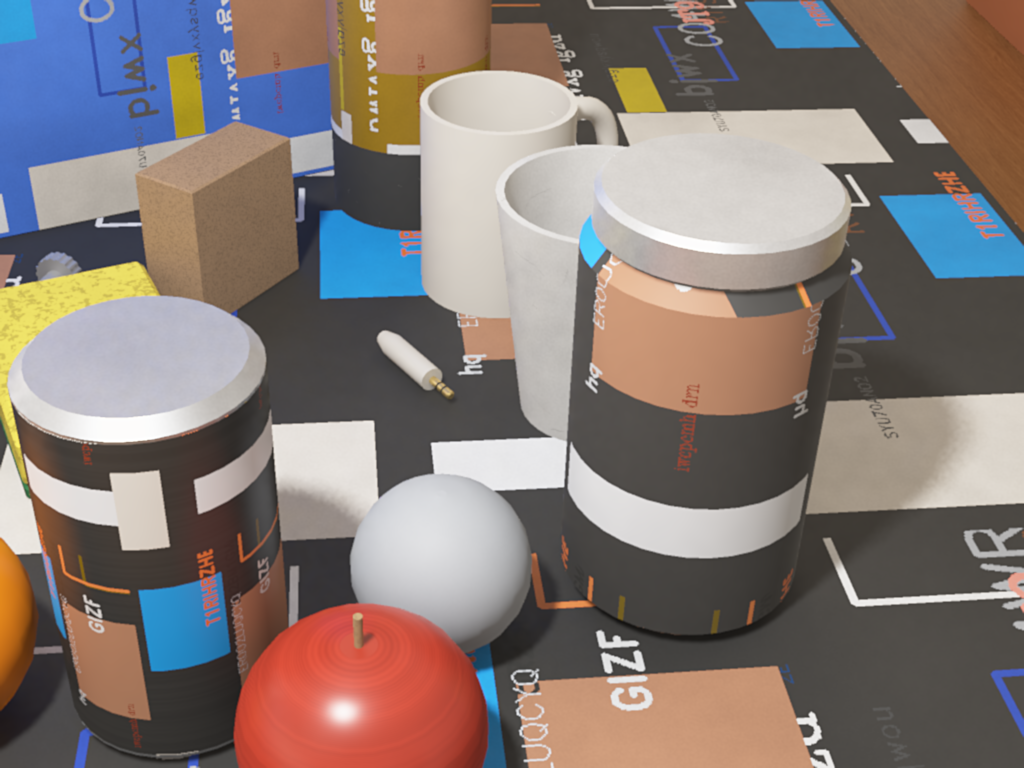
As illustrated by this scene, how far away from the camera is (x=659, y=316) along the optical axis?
0.397 m

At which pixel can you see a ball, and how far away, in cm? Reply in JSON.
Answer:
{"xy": [445, 556], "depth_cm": 42.2}

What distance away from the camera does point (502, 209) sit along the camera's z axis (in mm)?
508

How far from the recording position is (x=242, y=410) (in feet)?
1.203

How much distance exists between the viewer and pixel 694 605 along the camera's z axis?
452 mm

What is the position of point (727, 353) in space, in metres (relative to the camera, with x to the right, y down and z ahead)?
(0.060, -0.008, 0.398)

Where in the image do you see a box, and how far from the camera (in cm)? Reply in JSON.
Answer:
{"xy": [220, 217], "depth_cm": 59.2}

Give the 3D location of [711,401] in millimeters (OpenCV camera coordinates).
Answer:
(57, 5, 407)

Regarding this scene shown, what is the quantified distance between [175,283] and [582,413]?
23.8 cm

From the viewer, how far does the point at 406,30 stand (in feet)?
2.066

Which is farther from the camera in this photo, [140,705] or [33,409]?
[140,705]

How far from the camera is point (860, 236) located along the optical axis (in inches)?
27.35

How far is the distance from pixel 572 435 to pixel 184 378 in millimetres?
136

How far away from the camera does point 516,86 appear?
62.9 centimetres

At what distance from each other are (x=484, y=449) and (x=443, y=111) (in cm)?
16.4

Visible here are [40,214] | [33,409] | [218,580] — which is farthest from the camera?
[40,214]

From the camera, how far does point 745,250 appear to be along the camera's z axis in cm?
38.4

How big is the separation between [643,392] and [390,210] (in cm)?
29.7

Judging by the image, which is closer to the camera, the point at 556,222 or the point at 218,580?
the point at 218,580
